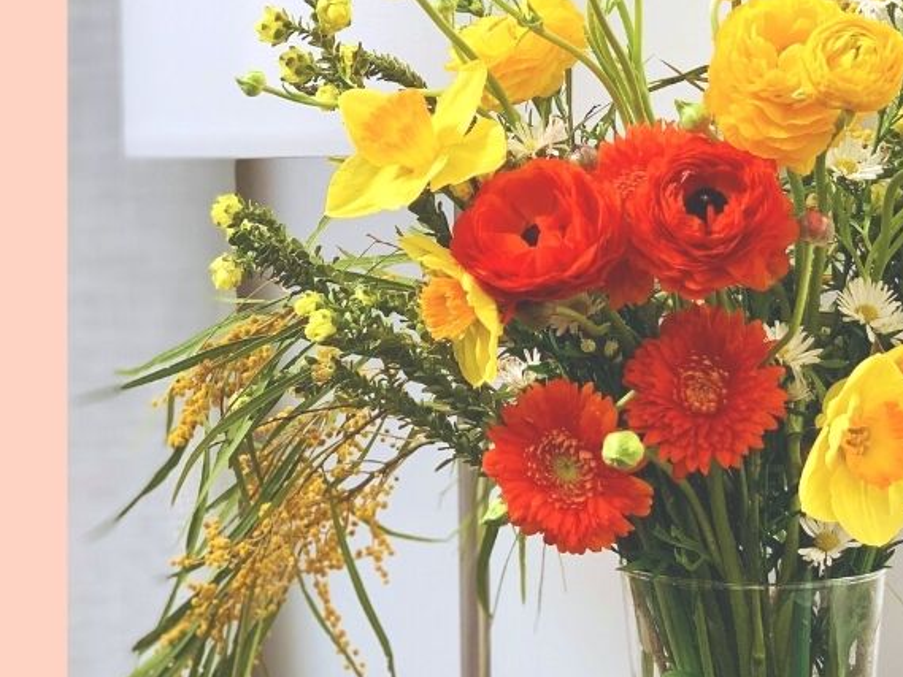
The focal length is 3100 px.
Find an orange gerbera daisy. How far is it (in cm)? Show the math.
Pixel: (564, 468)
Endpoints: (522, 392), (605, 547)
Size in the image = √((605 − 522)² + (547 − 392)²) = 176 px
True size ≈ 8.0 cm
Distance = focal length × true size ÷ size in the image = 3100 × 8.0 ÷ 176 = 140.9 cm
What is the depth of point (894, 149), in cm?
148.5
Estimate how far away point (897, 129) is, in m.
1.478
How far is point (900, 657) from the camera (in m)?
2.038
